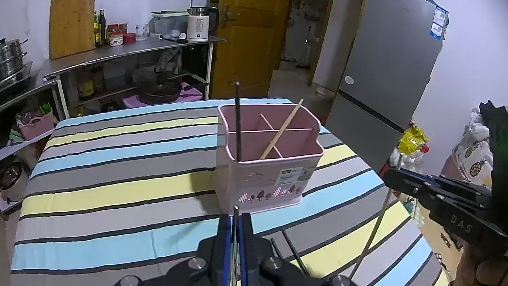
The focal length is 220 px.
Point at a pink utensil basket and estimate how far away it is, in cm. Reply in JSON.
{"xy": [253, 185], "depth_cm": 30.3}
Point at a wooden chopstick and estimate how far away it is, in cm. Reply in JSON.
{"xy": [292, 114], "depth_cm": 29.9}
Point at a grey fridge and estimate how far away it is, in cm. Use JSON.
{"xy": [396, 45], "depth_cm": 78.1}
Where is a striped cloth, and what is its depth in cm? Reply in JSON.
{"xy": [121, 197], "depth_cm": 32.1}
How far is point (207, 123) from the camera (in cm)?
52.6
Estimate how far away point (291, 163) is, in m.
0.291
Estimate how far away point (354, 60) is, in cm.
101.4
